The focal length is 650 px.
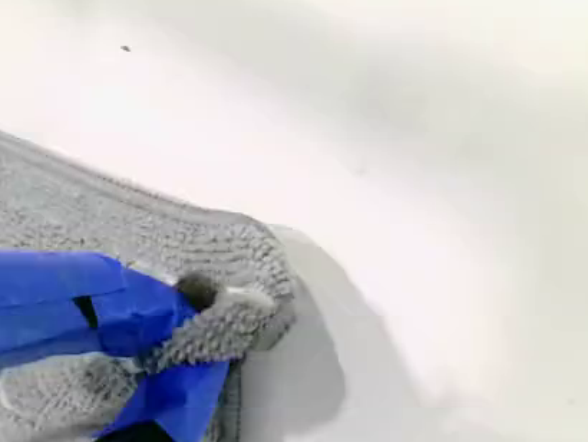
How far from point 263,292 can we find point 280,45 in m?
0.049

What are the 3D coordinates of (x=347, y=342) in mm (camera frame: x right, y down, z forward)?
(11, 25, 132)

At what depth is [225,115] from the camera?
13.6 cm

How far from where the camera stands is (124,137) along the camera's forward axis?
0.148 metres

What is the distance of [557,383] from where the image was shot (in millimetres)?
117

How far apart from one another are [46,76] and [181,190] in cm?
4.5

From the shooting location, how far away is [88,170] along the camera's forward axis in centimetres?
15.3

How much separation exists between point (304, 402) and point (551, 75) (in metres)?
0.080

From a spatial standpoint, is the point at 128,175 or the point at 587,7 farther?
the point at 128,175

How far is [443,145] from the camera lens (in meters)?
0.118

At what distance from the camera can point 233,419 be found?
0.480 feet

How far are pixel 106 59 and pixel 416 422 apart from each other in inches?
4.05

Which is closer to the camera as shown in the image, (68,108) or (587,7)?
(587,7)

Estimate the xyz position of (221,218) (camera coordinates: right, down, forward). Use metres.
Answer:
(-0.015, 0.000, 0.138)

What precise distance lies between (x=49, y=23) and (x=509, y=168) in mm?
108

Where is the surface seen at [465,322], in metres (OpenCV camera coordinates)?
(0.032, 0.019, 0.122)

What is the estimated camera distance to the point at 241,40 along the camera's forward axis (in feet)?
0.432

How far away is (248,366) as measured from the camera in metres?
0.144

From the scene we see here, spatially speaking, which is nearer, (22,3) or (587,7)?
(587,7)

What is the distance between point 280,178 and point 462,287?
4.2 cm

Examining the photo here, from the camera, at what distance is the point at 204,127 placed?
0.455 ft
